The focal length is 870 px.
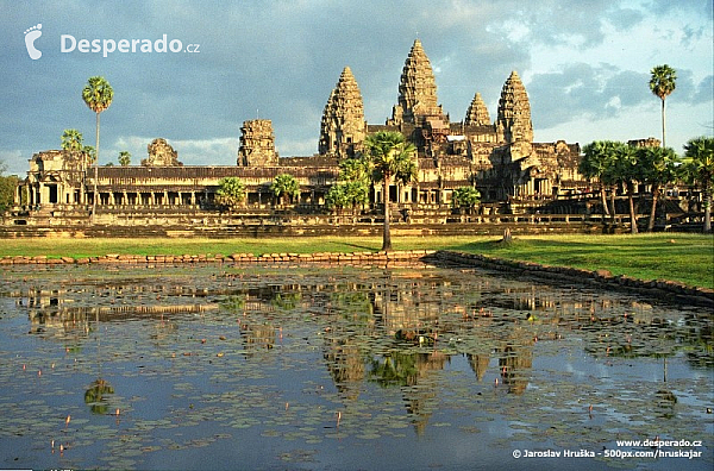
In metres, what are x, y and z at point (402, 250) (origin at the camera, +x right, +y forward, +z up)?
(2.94, 55.84, -0.95)

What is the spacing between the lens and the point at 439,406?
11.5 metres

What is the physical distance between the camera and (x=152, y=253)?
50406 mm

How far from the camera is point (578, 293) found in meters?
26.4

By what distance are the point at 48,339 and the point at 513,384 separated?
9410mm

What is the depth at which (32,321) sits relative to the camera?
65.3 ft

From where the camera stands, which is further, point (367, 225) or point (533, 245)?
point (367, 225)

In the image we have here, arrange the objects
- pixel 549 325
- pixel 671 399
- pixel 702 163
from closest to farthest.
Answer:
pixel 671 399 → pixel 549 325 → pixel 702 163

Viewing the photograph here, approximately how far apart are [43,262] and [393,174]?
24.5 m

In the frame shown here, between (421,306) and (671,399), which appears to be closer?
(671,399)

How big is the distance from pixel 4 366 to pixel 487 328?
9.53 m

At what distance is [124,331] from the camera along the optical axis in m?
18.3

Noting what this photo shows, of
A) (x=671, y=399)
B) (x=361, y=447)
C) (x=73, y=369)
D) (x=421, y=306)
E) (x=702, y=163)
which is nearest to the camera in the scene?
(x=361, y=447)

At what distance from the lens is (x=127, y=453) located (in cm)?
944

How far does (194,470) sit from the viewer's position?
8.99 meters

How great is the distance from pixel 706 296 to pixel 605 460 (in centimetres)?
1416

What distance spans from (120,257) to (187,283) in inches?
615

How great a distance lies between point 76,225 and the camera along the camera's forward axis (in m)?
73.1

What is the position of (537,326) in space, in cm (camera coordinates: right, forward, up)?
(391, 1891, -197)

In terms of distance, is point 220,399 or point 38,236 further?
point 38,236

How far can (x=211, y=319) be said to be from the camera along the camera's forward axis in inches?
802

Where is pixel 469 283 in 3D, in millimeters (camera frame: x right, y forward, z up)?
(3990, 30922, -1710)

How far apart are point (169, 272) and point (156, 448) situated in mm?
27973
